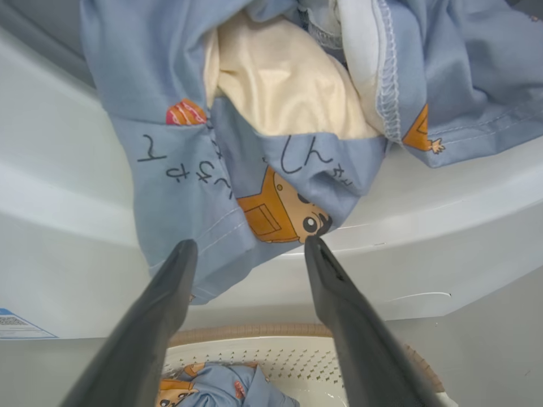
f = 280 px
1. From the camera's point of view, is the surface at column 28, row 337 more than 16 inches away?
no
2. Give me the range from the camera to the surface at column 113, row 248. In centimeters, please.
15.2 centimeters
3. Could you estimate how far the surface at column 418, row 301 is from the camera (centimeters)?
32.2 centimeters
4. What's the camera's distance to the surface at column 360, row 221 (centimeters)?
19.0 centimeters
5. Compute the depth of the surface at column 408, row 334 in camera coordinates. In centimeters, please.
37.6 centimeters
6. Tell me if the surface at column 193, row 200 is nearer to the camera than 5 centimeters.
no
